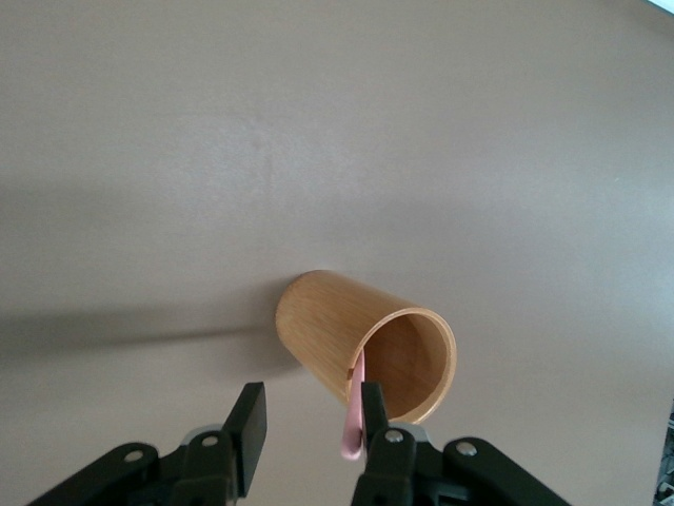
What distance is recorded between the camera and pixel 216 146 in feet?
0.965

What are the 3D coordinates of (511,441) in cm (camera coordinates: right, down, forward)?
(21.8, 23.7, 51.4)

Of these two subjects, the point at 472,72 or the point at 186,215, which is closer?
the point at 186,215

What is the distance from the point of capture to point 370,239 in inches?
14.44

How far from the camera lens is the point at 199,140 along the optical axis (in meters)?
0.289

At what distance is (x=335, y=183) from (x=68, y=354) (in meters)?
0.231

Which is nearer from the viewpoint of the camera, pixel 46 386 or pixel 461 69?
pixel 46 386

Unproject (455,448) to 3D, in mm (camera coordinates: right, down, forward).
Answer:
(31, 52, 108)

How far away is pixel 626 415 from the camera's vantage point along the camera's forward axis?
25.05 inches

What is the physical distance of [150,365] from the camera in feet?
0.984

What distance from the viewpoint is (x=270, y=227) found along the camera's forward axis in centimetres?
32.3

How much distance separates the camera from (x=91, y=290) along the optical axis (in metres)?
0.274

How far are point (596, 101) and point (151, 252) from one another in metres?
0.507

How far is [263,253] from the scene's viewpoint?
1.066 feet

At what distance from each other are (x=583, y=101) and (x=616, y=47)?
80 millimetres

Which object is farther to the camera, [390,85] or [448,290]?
[448,290]

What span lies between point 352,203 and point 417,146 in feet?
0.277

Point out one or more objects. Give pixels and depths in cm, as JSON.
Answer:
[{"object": "chopstick", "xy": [352, 430], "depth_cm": 18.6}]
